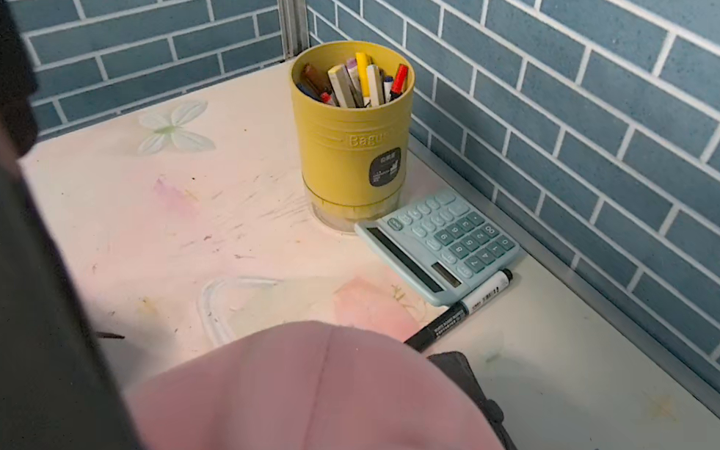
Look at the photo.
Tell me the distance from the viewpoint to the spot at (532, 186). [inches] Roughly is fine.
~21in.
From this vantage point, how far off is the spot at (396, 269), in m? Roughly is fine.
~0.49m.
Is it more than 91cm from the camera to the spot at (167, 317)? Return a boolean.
False
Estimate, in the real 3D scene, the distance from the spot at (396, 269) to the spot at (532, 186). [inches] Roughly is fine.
~7in.
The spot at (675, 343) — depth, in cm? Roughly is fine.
~46cm.
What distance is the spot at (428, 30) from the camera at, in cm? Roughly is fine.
~56cm.
